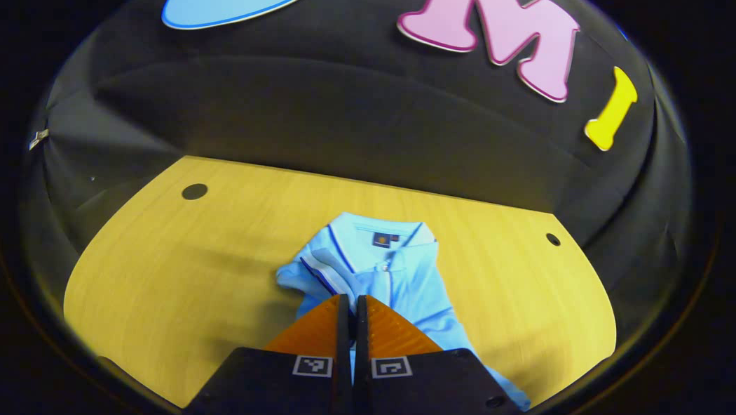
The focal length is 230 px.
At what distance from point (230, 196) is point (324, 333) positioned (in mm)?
343

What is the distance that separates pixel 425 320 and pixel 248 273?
0.228m

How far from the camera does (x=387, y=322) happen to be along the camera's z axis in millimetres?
106

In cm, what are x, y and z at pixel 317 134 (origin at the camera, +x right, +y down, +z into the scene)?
(-8.8, -14.5, 36.6)

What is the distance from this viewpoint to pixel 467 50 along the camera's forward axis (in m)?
0.220

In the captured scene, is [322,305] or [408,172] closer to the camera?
[322,305]

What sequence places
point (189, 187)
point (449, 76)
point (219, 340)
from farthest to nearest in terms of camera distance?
point (189, 187)
point (449, 76)
point (219, 340)

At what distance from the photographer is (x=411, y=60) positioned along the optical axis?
0.806ft

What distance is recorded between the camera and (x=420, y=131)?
34.9 centimetres

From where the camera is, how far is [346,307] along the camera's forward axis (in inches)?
4.74

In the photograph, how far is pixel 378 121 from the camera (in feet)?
1.114

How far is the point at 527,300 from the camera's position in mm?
271

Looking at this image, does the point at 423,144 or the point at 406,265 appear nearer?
the point at 406,265

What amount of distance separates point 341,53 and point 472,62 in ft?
0.622

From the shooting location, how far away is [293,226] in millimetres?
322

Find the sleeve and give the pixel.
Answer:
(310, 272)

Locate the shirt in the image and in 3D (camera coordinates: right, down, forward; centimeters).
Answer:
[391, 278], at (3.1, 10.5, 27.8)

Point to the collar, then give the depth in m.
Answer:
[373,235], 0.351 m

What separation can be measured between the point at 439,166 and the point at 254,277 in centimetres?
37.6

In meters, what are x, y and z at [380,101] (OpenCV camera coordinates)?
(0.021, -0.182, 0.306)

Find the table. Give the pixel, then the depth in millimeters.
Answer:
(188, 278), 200 millimeters
